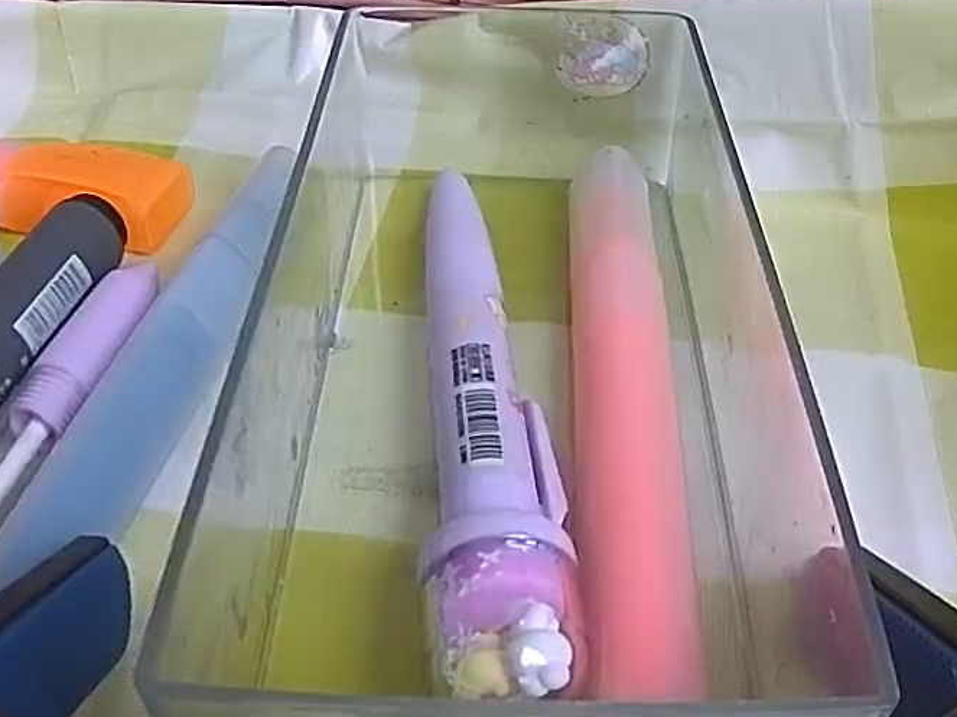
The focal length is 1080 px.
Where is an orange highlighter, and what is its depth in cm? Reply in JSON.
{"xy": [630, 496], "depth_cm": 15.0}
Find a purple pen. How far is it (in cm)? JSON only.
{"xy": [501, 561], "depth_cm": 13.6}
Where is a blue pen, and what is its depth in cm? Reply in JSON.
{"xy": [93, 484], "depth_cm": 16.1}
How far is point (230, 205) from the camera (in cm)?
21.8
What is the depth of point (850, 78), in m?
0.212
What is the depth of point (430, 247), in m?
0.208
